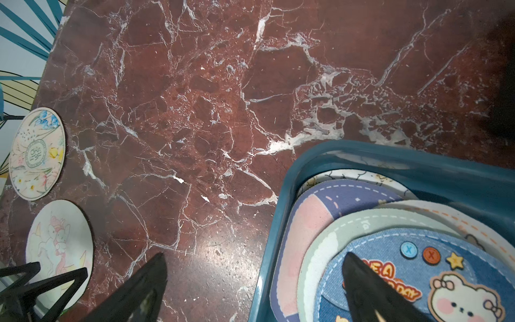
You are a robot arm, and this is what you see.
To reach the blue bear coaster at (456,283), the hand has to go right.
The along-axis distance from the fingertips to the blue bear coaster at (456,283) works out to 35 millimetres.
